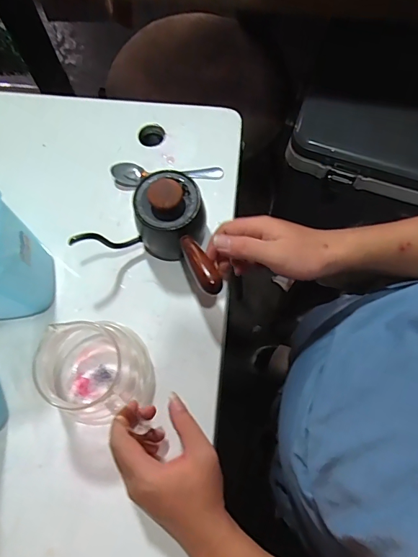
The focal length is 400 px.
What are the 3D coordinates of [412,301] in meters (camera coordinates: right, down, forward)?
(0.159, 0.018, 0.314)

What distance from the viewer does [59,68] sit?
1.268 meters

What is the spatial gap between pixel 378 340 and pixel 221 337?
0.181 metres

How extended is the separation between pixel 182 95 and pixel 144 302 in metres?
0.538

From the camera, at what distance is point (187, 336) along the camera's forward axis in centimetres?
45.6

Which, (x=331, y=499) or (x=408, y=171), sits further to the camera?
(x=408, y=171)

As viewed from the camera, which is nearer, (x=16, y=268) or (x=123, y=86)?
(x=16, y=268)

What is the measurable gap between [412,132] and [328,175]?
0.143 m

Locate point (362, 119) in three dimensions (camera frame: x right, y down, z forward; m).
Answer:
(0.253, -0.263, 0.668)

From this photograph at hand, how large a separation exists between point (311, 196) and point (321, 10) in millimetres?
320

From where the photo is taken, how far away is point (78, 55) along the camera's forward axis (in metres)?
1.781

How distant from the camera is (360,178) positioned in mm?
672

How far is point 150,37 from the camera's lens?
78.5 cm

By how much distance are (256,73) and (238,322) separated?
2.711 ft

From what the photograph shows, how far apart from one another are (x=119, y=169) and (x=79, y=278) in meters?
0.147

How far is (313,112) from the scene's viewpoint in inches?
26.56

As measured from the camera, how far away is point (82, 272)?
48.0cm

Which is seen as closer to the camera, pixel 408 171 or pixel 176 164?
pixel 176 164

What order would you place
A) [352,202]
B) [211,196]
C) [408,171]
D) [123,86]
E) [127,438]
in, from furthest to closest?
[123,86]
[352,202]
[408,171]
[211,196]
[127,438]

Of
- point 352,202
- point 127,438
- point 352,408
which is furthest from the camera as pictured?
point 352,202

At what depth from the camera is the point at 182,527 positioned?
1.127ft

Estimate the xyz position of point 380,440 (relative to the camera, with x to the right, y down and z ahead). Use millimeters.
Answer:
(116, 109, 272)

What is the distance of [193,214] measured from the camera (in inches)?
16.16
